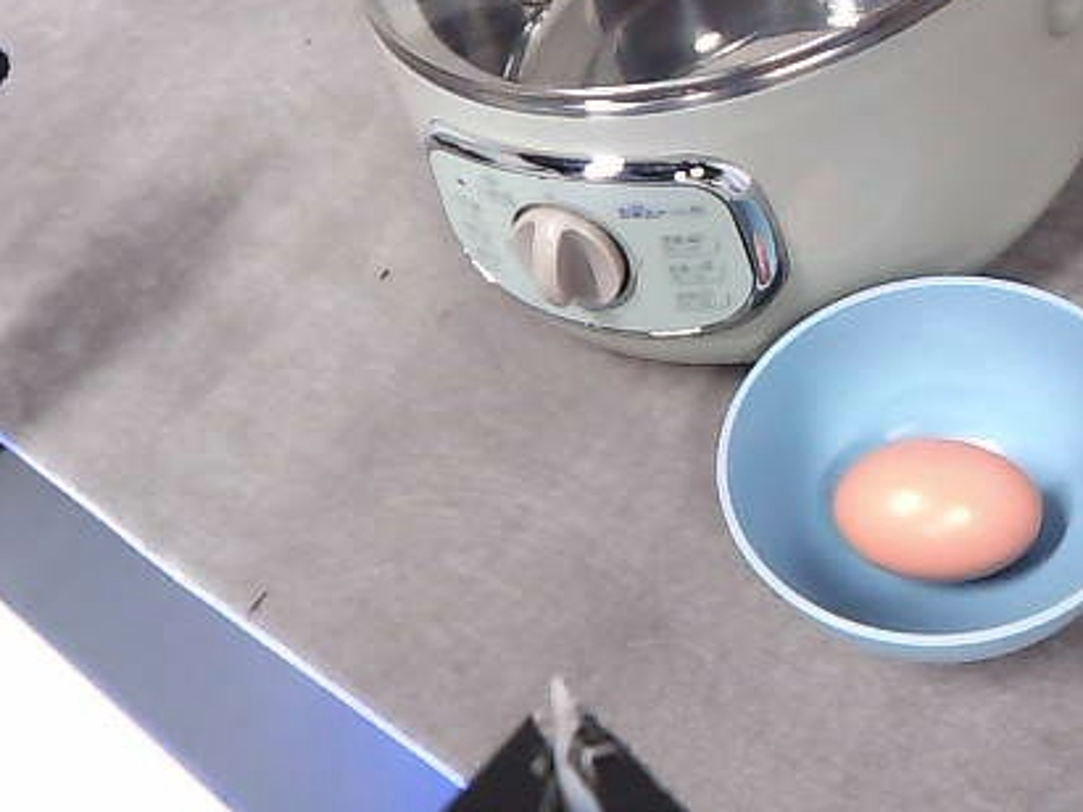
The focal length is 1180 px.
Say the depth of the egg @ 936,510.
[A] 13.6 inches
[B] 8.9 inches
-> [A] 13.6 inches
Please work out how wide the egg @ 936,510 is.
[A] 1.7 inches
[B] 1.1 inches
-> [A] 1.7 inches
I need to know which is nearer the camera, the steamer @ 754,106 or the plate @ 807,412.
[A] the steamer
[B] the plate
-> [A] the steamer
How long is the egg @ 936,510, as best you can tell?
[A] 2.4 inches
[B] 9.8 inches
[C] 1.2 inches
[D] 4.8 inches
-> [A] 2.4 inches
